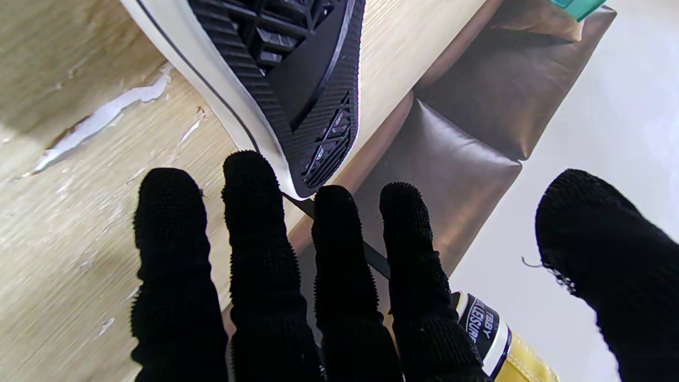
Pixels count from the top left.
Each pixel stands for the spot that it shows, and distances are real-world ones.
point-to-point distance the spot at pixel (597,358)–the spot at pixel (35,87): 604 mm.
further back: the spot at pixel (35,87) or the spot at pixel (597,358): The spot at pixel (597,358).
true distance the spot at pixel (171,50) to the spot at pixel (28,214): 93 mm.
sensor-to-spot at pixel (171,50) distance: 86 mm.
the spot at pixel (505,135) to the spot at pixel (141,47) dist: 531 mm.
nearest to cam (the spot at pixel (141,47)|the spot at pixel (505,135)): The spot at pixel (141,47).
